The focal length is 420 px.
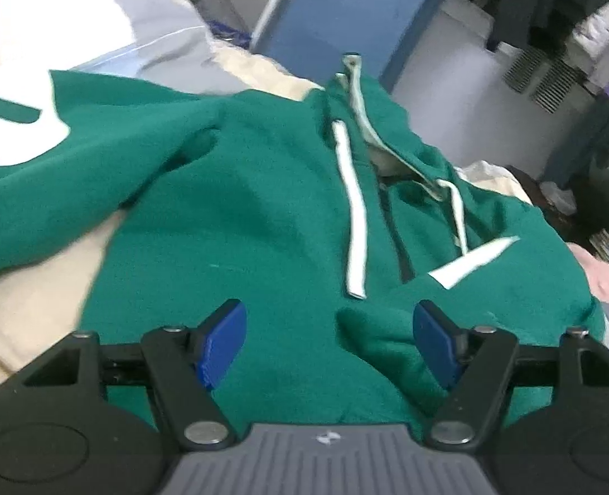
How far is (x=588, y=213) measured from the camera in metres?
1.823

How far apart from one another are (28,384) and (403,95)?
2379mm

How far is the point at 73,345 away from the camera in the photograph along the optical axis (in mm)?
93

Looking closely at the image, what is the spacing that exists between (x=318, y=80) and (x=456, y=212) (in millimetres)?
965

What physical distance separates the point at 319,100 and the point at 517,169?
7.216ft

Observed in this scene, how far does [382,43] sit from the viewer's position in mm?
1201

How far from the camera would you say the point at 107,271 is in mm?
229

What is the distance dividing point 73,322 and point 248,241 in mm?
134

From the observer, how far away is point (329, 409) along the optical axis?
0.219 meters

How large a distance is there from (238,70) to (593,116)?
224.4cm

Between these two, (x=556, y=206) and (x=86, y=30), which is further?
(x=556, y=206)

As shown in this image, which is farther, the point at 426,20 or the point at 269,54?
the point at 426,20

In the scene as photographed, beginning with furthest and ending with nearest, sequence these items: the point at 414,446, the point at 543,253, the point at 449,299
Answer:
the point at 543,253
the point at 449,299
the point at 414,446

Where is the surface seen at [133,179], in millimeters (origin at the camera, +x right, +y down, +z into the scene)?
(-108, -40, 246)

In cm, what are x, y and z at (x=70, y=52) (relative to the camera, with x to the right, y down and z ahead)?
(-24.2, -19.0, 34.5)

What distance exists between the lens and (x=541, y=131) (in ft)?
7.173

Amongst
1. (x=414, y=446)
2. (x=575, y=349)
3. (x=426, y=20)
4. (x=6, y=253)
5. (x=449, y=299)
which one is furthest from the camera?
(x=426, y=20)

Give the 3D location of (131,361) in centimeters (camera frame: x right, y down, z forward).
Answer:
(-4.5, 3.0, 10.1)

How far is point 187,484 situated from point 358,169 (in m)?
0.451

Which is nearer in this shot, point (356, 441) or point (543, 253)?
point (356, 441)

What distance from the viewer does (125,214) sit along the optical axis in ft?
0.877

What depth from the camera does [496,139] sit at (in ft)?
7.452

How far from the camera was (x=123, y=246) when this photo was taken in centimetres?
24.7
